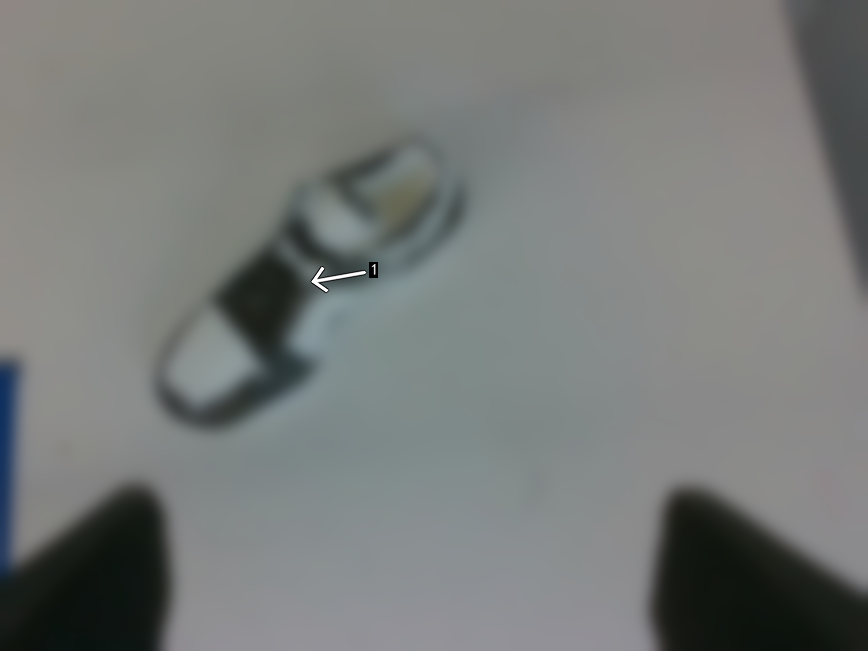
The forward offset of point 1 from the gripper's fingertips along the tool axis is 21 cm.
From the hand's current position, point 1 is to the left.
